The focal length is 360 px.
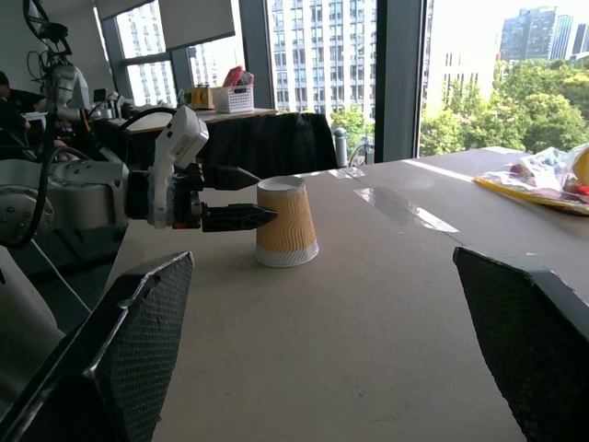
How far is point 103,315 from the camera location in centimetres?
6.7

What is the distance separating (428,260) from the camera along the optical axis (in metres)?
0.40

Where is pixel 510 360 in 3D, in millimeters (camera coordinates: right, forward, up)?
(47, 77, -29)

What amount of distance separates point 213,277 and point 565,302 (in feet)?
1.18

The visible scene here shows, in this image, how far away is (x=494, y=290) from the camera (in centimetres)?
8.4

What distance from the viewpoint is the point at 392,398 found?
0.24m

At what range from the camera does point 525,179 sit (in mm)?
569

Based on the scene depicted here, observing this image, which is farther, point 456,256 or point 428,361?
point 428,361

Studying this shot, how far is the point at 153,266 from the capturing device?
0.09 meters

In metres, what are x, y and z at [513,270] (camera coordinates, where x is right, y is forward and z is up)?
(0.047, 0.077, -0.009)

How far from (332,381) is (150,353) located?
20.9cm

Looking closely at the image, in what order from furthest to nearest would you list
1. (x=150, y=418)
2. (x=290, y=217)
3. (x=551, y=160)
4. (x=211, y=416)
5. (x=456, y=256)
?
(x=551, y=160)
(x=290, y=217)
(x=211, y=416)
(x=456, y=256)
(x=150, y=418)

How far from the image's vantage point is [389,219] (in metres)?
0.51

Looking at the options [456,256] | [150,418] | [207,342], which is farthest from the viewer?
[207,342]

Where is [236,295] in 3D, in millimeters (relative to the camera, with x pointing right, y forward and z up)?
(-54, 366, -69)

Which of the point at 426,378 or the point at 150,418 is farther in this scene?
the point at 426,378

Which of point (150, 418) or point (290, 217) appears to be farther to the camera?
point (290, 217)

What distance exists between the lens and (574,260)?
37.0 centimetres

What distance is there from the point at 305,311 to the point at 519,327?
0.880ft

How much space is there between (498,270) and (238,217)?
310 millimetres

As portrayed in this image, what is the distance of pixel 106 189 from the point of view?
333mm

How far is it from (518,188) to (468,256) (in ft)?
1.79

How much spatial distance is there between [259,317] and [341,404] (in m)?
0.12
